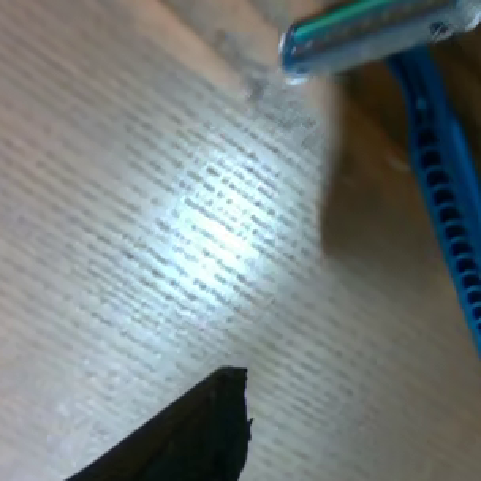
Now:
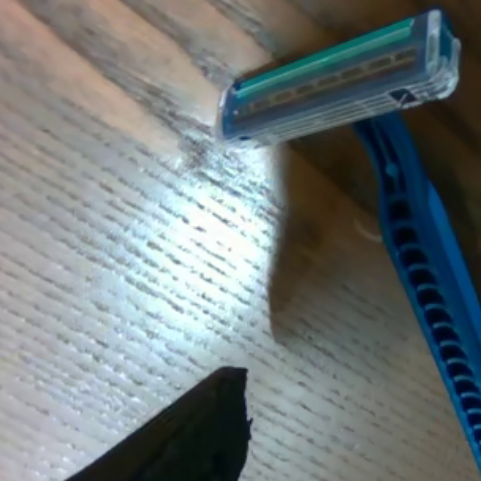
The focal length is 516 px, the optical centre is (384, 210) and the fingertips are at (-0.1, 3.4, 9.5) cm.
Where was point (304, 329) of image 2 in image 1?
[337, 250]
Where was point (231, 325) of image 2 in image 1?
[275, 245]
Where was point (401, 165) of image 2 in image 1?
[429, 97]
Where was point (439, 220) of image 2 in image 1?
[458, 145]
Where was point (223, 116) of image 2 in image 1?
[283, 53]
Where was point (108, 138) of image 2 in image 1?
[180, 75]
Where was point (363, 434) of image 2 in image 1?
[385, 347]
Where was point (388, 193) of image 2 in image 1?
[417, 123]
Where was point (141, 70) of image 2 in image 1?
[212, 17]
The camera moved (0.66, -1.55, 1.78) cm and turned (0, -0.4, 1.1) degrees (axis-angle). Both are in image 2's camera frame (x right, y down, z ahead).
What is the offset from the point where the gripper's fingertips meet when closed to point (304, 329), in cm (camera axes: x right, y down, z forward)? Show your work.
Match in image 1: (337, 250)
Lens distortion: small
Corrected for the turn = (337, 250) rotated by (0, 0.4, -1.1) degrees = (341, 251)
Shift in y = 251 - 329 = -78 px
Pixels from centre = 251 - 210 = 41 px
Depth = (focal length * move down - pixels from centre * move ahead) / shift = (516 * (-1.55) - 41 * 1.78) / (-78) = (-799.8 - 72.98) / (-78) = -872.78 / (-78) = 11.2 cm
Right of the camera = (x - centre x) * depth / focal length = (304 - 384) * 11.2 / 516 = -1.7 cm
Down from the camera = (y - centre y) * depth / focal length = (329 - 210) * 11.2 / 516 = 2.6 cm
From the fingertips = (right, down, depth) - fingertips = (-1.7, 2.6, 11.2) - (-0.1, 3.4, 9.5) = (-1.6, -0.8, 1.7) cm
Between the fingers? no
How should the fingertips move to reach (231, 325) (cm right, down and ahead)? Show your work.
Match in image 1: (275, 245)
Lens distortion: small
Corrected for the turn = (275, 245) rotated by (0, 0.4, -1.1) degrees = (279, 247)
Shift in y = 247 - 325 = -78 px
Pixels from centre = 247 - 210 = 37 px
Depth = (focal length * move down - pixels from centre * move ahead) / shift = (516 * (-1.55) - 37 * 1.78) / (-78) = (-799.8 - 65.86) / (-78) = -865.66 / (-78) = 11.1 cm
Right of the camera = (x - centre x) * depth / focal length = (231 - 384) * 11.1 / 516 = -3.3 cm
Down from the camera = (y - centre y) * depth / focal length = (325 - 210) * 11.1 / 516 = 2.5 cm
From the fingertips = (right, down, depth) - fingertips = (-3.3, 2.5, 11.1) - (-0.1, 3.4, 9.5) = (-3.2, -0.9, 1.6) cm
Between the fingers? no
